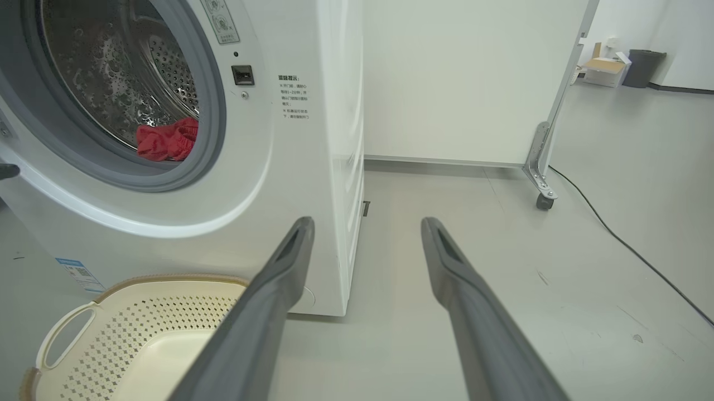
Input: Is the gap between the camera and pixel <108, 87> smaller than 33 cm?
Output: No
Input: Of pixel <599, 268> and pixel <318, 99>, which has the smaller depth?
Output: Pixel <318, 99>
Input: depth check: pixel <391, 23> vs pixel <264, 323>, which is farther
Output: Pixel <391, 23>
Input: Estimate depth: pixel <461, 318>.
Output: 7.1 cm
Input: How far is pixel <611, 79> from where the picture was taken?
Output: 215.8 cm
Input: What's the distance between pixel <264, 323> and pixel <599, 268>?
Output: 85.9 cm
